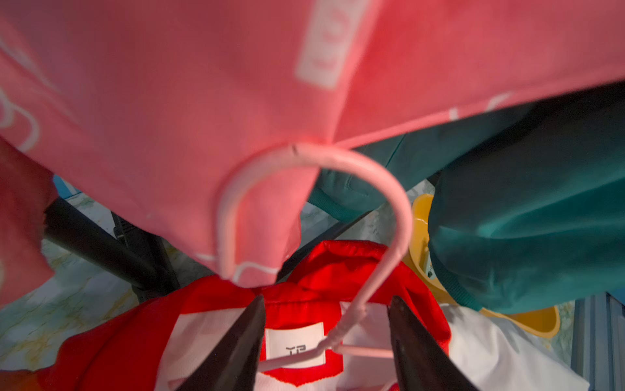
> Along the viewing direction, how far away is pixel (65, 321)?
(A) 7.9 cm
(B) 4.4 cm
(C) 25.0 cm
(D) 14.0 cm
C
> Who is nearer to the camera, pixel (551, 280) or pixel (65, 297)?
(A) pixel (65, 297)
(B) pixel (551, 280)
B
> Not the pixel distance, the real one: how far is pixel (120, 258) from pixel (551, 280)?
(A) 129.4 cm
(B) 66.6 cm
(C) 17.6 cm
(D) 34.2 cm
D
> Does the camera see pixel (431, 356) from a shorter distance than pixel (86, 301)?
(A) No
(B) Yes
B
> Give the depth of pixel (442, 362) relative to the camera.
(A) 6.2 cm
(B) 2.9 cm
A
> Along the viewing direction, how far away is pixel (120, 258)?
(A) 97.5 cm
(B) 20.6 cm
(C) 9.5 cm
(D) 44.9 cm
B
